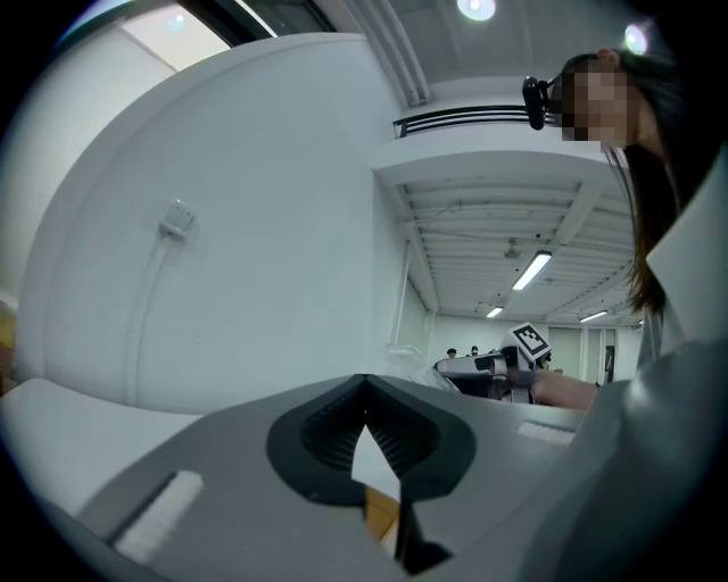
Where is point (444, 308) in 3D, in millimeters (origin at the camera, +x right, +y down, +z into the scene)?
(2436, 579, 4836)

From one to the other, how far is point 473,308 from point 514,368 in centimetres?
515.6

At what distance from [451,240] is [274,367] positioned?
256.0 centimetres

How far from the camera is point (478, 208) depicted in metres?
1.61

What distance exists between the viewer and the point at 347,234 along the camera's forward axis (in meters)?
1.04

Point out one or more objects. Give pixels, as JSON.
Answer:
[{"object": "container", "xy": [383, 520]}]

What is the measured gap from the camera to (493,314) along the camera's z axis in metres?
3.97

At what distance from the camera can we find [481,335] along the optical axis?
4300mm

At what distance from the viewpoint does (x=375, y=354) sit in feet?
5.01

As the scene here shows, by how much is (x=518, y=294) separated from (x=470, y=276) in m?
1.35

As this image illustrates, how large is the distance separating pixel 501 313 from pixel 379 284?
15.421 feet

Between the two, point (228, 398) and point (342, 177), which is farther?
point (342, 177)

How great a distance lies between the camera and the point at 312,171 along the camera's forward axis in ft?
2.41

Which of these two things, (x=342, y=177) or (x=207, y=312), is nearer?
(x=207, y=312)

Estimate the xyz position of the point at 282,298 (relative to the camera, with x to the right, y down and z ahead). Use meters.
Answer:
(-0.327, 0.037, 0.663)

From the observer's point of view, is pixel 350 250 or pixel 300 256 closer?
pixel 300 256

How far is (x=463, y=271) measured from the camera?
2986 mm

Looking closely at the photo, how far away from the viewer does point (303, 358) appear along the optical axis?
2.510ft
